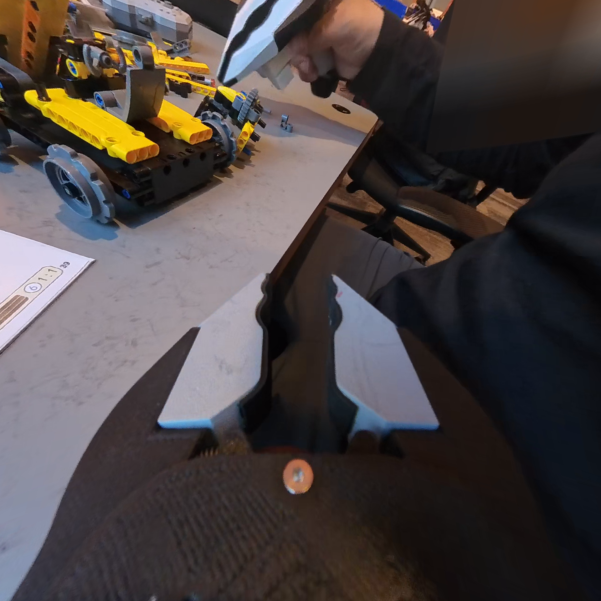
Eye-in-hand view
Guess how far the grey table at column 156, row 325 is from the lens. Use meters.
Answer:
Roughly 0.128 meters.
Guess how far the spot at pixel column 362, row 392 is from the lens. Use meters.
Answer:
Roughly 0.071 meters.
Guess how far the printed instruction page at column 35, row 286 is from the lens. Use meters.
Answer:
Roughly 0.121 meters.
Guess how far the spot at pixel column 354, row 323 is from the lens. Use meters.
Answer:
Roughly 0.095 meters.
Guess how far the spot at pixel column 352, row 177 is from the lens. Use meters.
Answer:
Roughly 0.932 meters.
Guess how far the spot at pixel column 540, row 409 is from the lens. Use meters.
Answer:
Roughly 0.129 meters.
